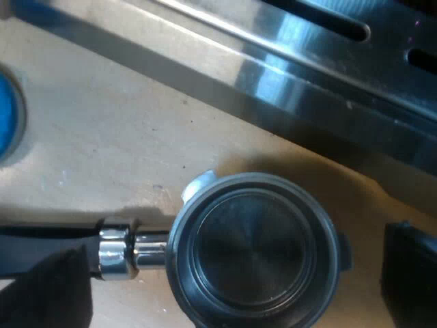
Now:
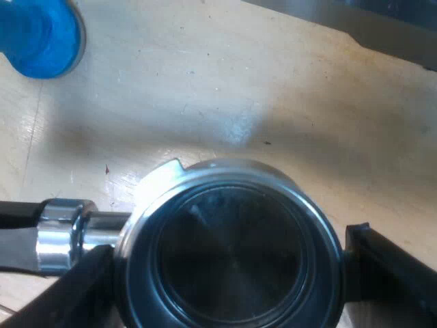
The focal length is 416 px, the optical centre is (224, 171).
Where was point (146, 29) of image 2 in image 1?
[107, 124]
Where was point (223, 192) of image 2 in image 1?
moved
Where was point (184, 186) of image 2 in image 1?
moved
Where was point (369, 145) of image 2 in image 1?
[384, 316]
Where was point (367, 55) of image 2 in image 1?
[389, 199]
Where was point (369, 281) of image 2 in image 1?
on the gripper
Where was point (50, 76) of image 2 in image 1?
out of view
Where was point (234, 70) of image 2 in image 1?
hidden
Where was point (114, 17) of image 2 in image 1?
[67, 104]
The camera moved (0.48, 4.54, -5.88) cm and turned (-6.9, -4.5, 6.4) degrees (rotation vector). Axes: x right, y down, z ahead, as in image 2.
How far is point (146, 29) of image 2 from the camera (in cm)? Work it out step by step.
Same point in image 1: (107, 124)
Lens distortion: small
With the camera's turn undone = (107, 124) rotated by (6.9, 4.5, -6.4) degrees = (132, 85)
Disparity in y = 85 - 29 = 56 px
Pixels from centre = 85 - 171 = -86 px
Depth = (focal length × move down - pixels from centre × move ahead) / disparity = (416 × 4.54 - (-86) × (-5.88)) / 56 = (1888.64 - 505.68) / 56 = 1382.96 / 56 = 24.7 cm
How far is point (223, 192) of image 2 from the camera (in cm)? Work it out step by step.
Same point in image 1: it moved, so can't triangulate
Estimated depth ≈ 11.8 cm
